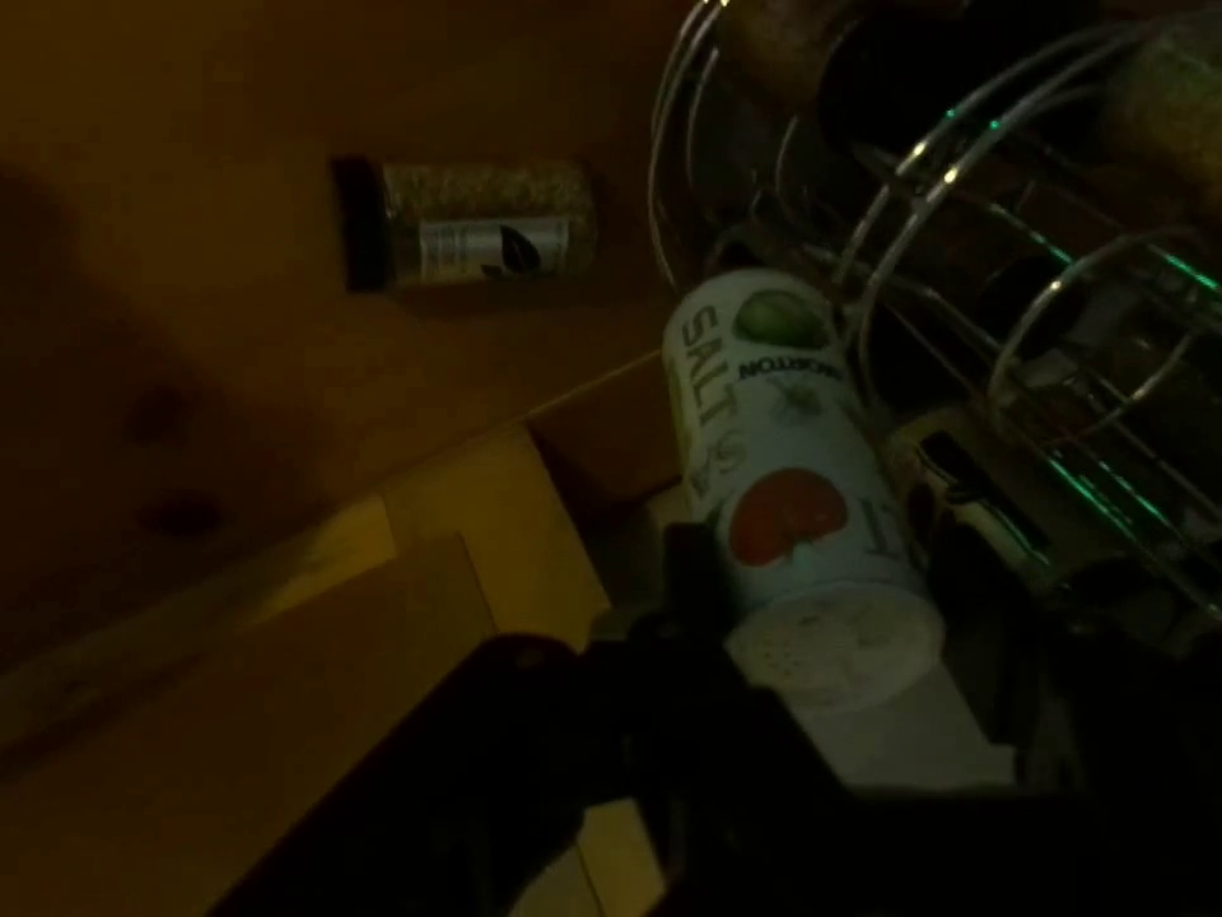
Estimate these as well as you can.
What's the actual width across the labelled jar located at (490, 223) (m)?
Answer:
Probably around 0.04 m.
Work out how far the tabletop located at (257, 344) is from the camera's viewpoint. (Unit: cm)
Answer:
36 cm.
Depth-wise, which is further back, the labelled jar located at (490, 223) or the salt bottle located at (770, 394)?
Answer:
The labelled jar, I'd say.
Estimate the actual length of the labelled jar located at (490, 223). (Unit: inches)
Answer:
It comes to about 4 in.
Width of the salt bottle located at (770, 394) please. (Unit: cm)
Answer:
Just about 4 cm.
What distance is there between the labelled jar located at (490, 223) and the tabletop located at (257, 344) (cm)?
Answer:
roughly 11 cm
